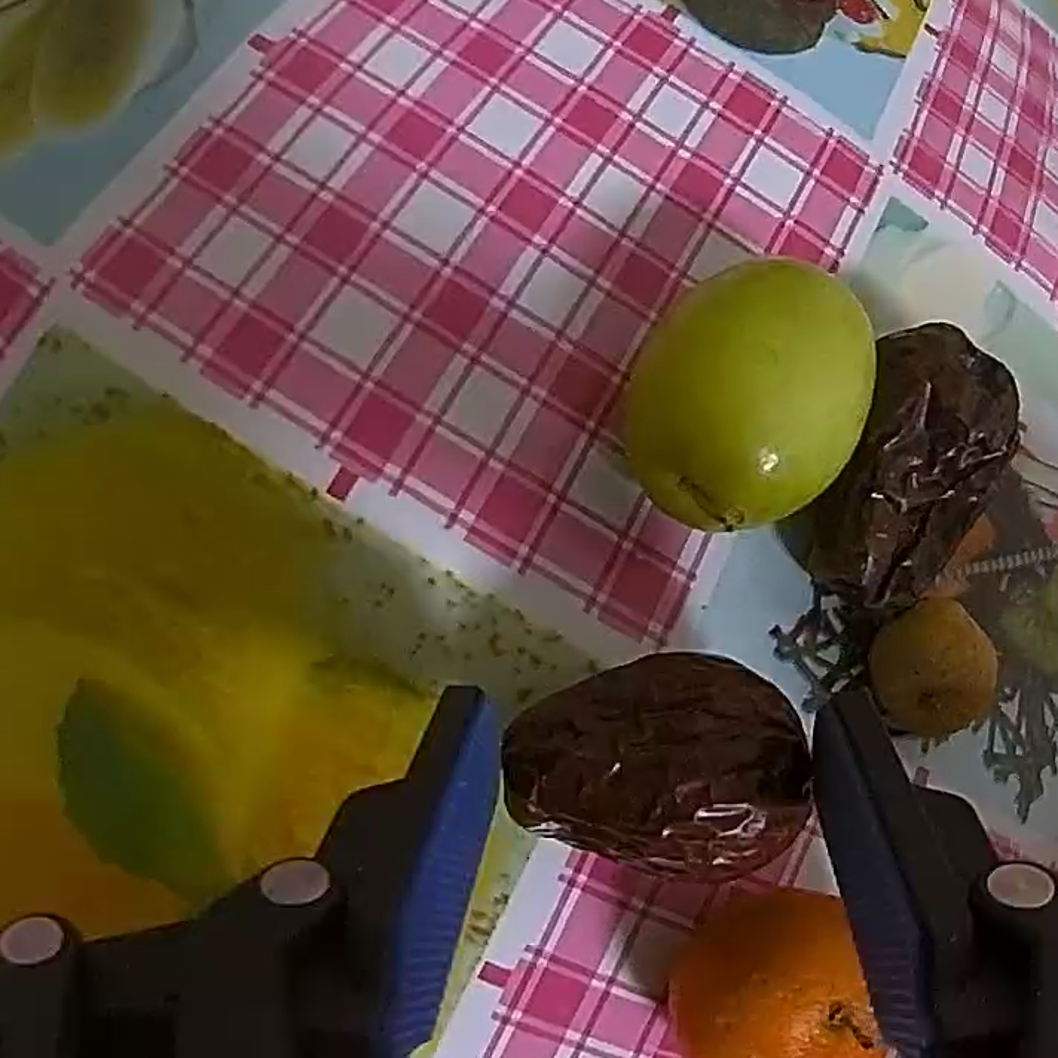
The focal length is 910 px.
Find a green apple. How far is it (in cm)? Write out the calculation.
Position in the image: (749, 385)
Edges: (685, 522), (813, 266)
Size in the image = √((813 - 685)² + (522 - 266)²) = 286 px
Physical size ≈ 4.7 cm
Depth = focal length · physical size / size in the image = 910 · 4.7 / 286 = 15.0 cm
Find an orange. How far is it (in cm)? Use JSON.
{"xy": [774, 1023], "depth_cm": 11.6}
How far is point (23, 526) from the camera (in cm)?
11.8
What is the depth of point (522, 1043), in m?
0.127
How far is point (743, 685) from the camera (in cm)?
12.3
